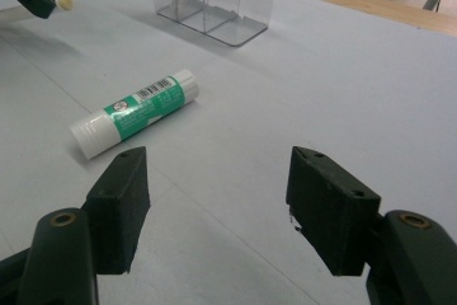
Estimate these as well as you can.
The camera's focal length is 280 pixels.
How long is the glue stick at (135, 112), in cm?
9.5 cm
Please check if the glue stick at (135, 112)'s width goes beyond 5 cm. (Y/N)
N
